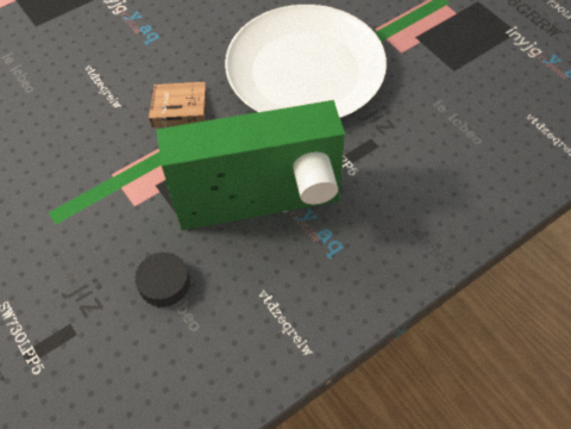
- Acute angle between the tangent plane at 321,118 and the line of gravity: 90°
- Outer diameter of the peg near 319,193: 3.6 centimeters
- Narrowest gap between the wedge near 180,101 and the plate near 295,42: 3.2 centimeters
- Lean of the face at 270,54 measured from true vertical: 90°
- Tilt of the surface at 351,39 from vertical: 68°
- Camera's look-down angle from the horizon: 59°
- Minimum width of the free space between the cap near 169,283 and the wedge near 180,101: 17.4 centimeters
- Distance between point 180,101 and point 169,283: 23.7 centimeters
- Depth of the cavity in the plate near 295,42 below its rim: 1.6 centimeters
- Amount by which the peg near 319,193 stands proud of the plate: 3.5 centimeters
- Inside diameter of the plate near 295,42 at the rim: 18.7 centimeters
